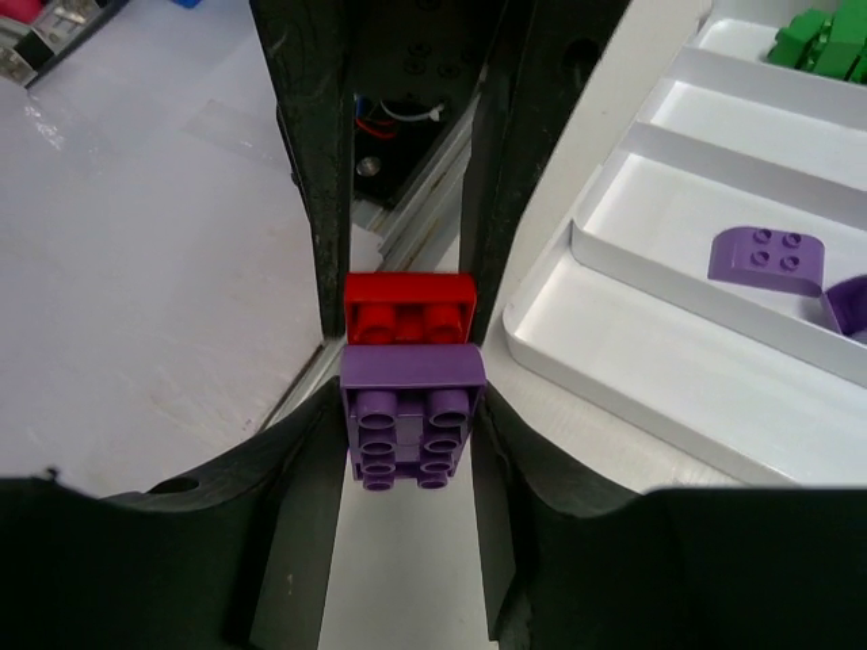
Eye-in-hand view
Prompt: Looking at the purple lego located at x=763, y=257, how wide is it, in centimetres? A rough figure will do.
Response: 4 cm

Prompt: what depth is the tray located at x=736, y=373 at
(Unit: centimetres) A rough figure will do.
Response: 32 cm

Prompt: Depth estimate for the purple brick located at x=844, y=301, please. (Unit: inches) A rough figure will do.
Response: 11 in

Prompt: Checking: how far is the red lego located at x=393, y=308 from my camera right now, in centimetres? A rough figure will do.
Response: 13 cm

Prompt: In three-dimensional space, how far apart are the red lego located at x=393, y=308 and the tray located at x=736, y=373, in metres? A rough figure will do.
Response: 0.27 m

